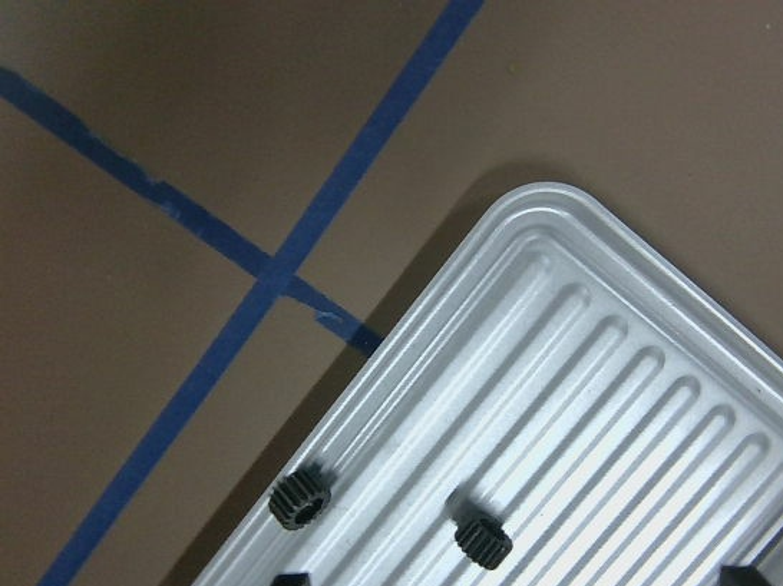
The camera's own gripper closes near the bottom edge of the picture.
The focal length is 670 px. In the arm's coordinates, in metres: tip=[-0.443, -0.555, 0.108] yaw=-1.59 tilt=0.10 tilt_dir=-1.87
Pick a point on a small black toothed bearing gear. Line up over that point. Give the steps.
Small black toothed bearing gear: at (301, 495)
Going straight down, the gripper lands at: (465, 452)
Gap right in the picture ≈ -0.063 m
Gap up in the picture ≈ -0.008 m
Picture right, in the arm's axes = (cos(yaw), sin(yaw)) = (cos(-1.59), sin(-1.59)) = (-0.019, -1.000)
Picture up, in the arm's axes = (-sin(yaw), cos(yaw)) = (1.000, -0.019)
Move = gap right × picture right + gap up × picture up = -0.063 × (-0.019, -1.000) + (-0.008) × (1.000, -0.019) = (-0.007, 0.063) m
Target = tip + move = (-0.443, -0.555) + (-0.007, 0.063) = (-0.450, -0.492) m
Distance to move = √((-0.007)² + 0.063²) = 0.063 m
Lined up before the move (within 0.02 m)? 0.063 ≥ 0.02, so no
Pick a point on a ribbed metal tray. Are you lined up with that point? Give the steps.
Ribbed metal tray: at (562, 386)
Going straight down, the gripper lands at: (465, 452)
Gap right in the picture ≈ 0.039 m
Gap up in the picture ≈ 0.026 m
Picture right, in the arm's axes = (cos(yaw), sin(yaw)) = (cos(-1.59), sin(-1.59)) = (-0.019, -1.000)
Picture up, in the arm's axes = (-sin(yaw), cos(yaw)) = (1.000, -0.019)
Move = gap right × picture right + gap up × picture up = 0.039 × (-0.019, -1.000) + 0.026 × (1.000, -0.019) = (0.025, -0.039) m
Target = tip + move = (-0.443, -0.555) + (0.025, -0.039) = (-0.418, -0.594) m
Distance to move = √(0.025² + (-0.039)²) = 0.046 m
Lined up (within 0.02 m)? 0.046 ≥ 0.02, so no
